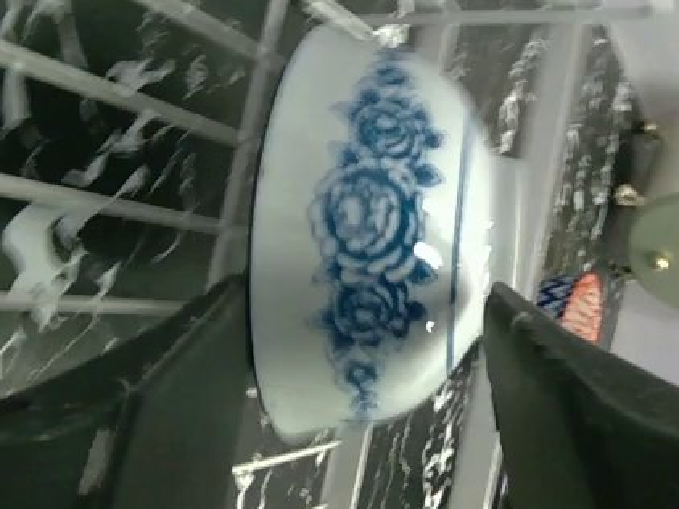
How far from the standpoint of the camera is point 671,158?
71.5 centimetres

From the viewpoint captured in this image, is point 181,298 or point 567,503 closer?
point 567,503

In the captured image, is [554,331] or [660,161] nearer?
[554,331]

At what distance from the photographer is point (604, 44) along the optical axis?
0.613 m

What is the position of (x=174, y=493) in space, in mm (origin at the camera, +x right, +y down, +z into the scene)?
(-24, 34, 94)

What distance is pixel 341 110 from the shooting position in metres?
0.132

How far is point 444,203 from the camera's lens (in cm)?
13.0

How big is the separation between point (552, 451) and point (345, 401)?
60mm

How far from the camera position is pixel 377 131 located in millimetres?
130

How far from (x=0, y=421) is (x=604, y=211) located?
0.735 meters

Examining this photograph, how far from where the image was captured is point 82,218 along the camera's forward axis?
0.205 meters

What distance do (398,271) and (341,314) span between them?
0.014 metres

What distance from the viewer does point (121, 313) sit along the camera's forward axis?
224 mm

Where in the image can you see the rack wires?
[65, 28]

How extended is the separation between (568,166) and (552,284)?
157 mm

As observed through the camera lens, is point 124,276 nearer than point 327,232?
No

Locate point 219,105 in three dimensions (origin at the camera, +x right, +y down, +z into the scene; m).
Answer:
(-0.045, -0.057, 0.239)

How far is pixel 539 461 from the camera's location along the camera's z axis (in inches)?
3.74
